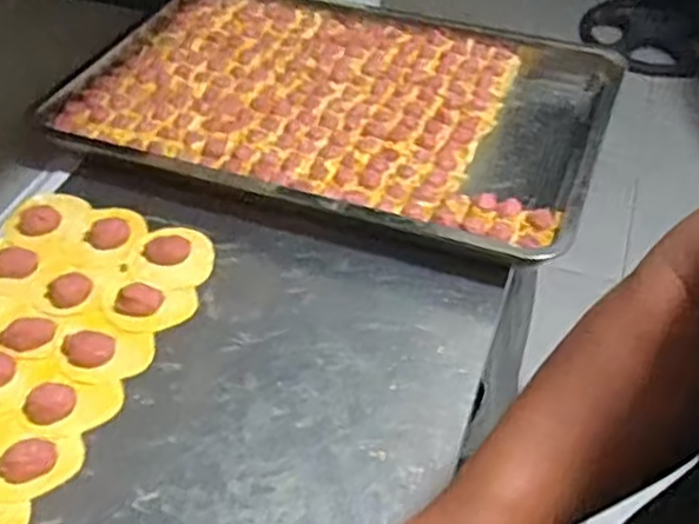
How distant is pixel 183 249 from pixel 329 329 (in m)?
0.173

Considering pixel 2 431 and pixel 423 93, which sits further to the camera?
pixel 423 93

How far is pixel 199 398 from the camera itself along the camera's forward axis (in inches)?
25.99

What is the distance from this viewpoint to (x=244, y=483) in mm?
603

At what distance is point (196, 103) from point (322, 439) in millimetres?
447

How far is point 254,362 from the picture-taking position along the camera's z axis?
2.257 feet

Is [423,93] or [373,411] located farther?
[423,93]

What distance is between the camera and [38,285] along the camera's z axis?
2.425ft

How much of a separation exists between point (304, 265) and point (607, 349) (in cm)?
39.4

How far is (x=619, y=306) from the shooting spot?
420mm

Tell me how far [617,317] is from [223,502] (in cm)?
32.8

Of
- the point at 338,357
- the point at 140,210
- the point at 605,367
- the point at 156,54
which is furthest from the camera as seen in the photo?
the point at 156,54

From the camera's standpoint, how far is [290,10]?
3.441 ft

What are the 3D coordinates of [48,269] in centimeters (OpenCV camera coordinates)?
(-27.6, 0.7, 75.2)

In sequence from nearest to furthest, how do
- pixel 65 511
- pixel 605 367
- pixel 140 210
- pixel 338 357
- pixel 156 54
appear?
1. pixel 605 367
2. pixel 65 511
3. pixel 338 357
4. pixel 140 210
5. pixel 156 54

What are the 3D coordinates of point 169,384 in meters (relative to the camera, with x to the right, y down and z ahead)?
(-0.149, 0.101, 0.668)

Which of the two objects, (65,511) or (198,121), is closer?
(65,511)

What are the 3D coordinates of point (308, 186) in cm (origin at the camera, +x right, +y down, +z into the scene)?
(-4.0, -7.3, 78.7)

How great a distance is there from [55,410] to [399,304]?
0.299 metres

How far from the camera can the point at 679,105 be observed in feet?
7.880

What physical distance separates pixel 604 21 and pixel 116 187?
2.169m

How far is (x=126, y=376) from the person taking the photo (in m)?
0.674

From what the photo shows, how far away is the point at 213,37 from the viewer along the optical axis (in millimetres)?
1003
